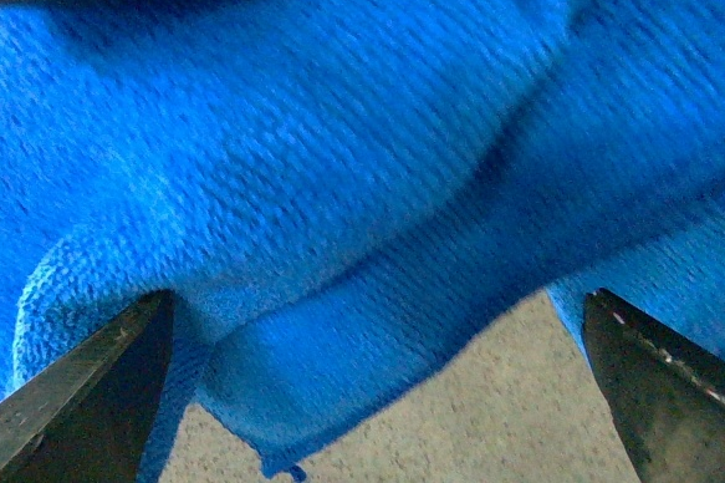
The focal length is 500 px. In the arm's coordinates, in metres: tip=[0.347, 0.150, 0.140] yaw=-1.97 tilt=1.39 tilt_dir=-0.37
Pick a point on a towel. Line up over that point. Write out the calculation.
Towel: at (353, 153)
Spot straight below the gripper: (366, 301)
Offset right in the image: about 0.002 m
Offset up in the image: about -0.007 m (measured parallel to the ground, though from here the point appears above the landing spot)
Image right, in the arm's axes = (cos(yaw), sin(yaw)) = (cos(-1.97), sin(-1.97)) = (-0.389, -0.921)
Image up, in the arm's axes = (-sin(yaw), cos(yaw)) = (0.921, -0.389)
Move = offset right * image right + offset up * image up = 0.002 * (-0.389, -0.921) + (-0.007) * (0.921, -0.389) = (-0.007, 0.001) m
Goal = tip + move = (0.347, 0.150) + (-0.007, 0.001) = (0.340, 0.151) m
Distance to move = sqrt((-0.007)^2 + 0.001^2) = 0.007 m
Lined up to begin with (within 0.02 m)? 0.007 < 0.02, so yes
